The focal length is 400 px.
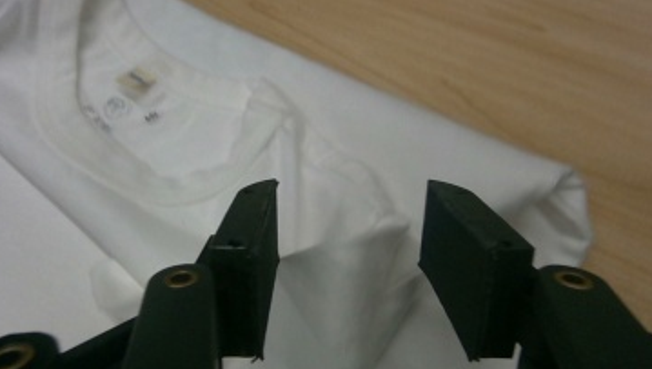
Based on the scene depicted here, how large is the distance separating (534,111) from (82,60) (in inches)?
8.23

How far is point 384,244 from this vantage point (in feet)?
0.382

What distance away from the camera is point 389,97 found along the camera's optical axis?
16.8 cm

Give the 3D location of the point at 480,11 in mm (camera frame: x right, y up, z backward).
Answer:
(78, 88, -202)

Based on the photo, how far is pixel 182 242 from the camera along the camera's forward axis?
131 millimetres

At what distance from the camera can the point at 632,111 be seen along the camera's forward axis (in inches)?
6.45

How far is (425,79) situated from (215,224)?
0.113m

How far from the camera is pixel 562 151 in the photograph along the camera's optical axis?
15.6 centimetres

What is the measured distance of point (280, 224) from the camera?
0.130m

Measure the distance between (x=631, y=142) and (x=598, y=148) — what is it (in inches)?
0.52

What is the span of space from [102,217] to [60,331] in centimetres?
4.0

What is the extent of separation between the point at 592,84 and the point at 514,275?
145 mm

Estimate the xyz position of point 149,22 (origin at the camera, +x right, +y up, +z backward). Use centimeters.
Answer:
(-8.9, 8.2, -19.7)

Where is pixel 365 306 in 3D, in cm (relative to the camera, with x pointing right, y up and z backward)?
(1.0, -3.2, -10.5)

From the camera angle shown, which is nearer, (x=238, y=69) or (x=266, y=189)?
(x=266, y=189)

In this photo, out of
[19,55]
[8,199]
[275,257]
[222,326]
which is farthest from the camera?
[19,55]

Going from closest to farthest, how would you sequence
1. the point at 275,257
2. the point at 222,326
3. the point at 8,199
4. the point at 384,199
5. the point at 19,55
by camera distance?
the point at 222,326 < the point at 275,257 < the point at 384,199 < the point at 8,199 < the point at 19,55

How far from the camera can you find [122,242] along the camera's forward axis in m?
0.136

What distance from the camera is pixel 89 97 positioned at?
0.588ft

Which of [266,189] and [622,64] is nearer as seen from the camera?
[266,189]

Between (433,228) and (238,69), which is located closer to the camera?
(433,228)

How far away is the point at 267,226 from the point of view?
80 millimetres

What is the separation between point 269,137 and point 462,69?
0.094m
